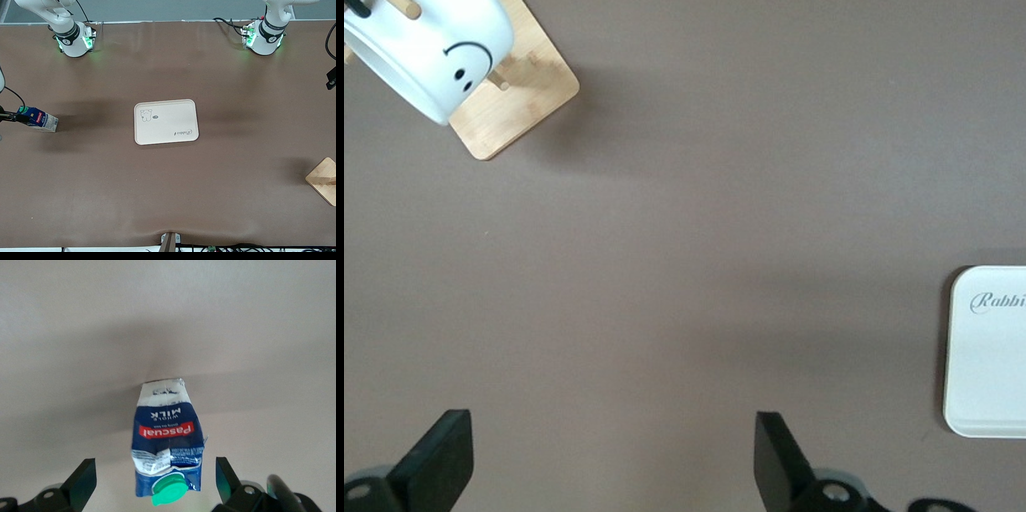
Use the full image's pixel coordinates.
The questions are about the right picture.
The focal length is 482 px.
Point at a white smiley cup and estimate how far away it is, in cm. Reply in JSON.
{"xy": [430, 40], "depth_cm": 30.9}
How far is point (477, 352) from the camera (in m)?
0.632
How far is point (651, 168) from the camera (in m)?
0.599
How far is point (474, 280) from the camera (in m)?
0.622
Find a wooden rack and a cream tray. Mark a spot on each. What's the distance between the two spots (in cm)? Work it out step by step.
Wooden rack: pixel (523, 97), depth ~ 58.6 cm
Cream tray: pixel (989, 374), depth ~ 60.5 cm
Difference in the image plane ~ 68.0 cm
Depth difference = 60.5 - 58.6 = 1.9 cm
Distance = sqrt(difference in the image plane**2 + depth difference**2) = sqrt(68.0**2 + 1.9**2) = 68.0 cm
